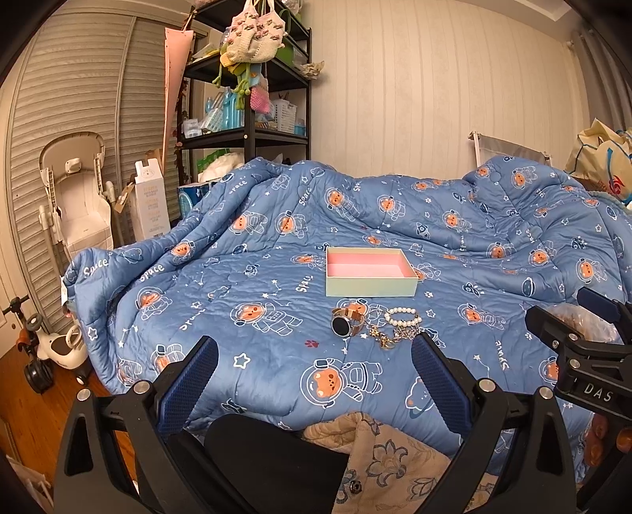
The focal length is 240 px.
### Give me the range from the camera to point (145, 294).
The camera is 43 cm from point (145, 294).

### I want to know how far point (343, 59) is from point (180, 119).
approx 118 cm

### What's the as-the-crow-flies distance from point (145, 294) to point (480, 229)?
106 cm

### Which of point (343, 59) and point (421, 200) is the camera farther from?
That would be point (343, 59).

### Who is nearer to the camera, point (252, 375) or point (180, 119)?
It's point (252, 375).

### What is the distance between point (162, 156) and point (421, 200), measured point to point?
Around 107 cm.

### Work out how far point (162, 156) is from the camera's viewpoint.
It's about 81 cm away.

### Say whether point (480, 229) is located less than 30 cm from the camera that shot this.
No

